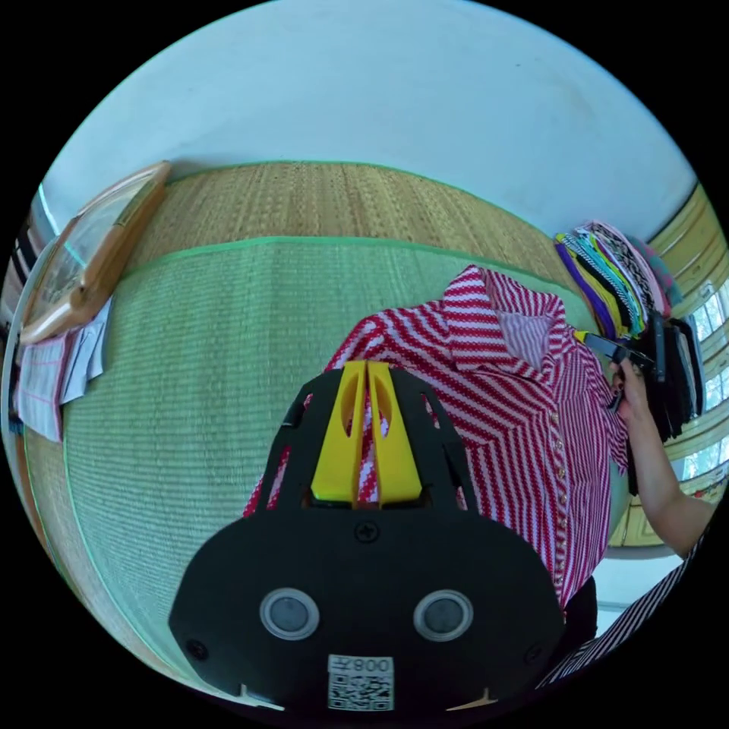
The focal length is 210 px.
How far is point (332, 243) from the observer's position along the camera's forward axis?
9.20 inches

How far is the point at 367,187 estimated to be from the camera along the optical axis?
0.29 m

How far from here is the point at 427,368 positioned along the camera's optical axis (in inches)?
8.24

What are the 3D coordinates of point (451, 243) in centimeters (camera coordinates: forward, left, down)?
(29.5, -13.4, -20.8)

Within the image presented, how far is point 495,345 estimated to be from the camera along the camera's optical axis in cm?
23.6

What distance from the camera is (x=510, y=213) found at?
44.3 centimetres

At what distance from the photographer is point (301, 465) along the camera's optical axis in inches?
2.68

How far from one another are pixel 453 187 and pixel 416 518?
626 millimetres

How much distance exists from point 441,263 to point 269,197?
0.924 feet

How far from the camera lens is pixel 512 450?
207 millimetres

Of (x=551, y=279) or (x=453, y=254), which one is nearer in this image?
(x=453, y=254)

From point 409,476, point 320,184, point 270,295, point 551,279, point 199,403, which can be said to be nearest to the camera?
point 409,476

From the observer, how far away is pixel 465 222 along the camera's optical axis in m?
0.33

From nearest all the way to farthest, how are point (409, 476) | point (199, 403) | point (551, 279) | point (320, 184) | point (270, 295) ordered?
point (409, 476) → point (199, 403) → point (270, 295) → point (320, 184) → point (551, 279)

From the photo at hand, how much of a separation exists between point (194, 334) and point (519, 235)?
0.69 metres

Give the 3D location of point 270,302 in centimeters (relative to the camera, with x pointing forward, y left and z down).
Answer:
(19.4, 9.9, -6.9)

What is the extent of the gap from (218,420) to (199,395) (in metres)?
0.03

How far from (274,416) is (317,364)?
0.197ft

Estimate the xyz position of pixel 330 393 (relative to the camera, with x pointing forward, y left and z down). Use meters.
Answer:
(0.098, 0.018, 0.010)

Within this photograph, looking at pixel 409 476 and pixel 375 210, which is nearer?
pixel 409 476

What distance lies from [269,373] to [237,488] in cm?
10.4

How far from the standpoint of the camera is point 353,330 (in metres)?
0.20

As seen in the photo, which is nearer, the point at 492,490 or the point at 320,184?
the point at 492,490
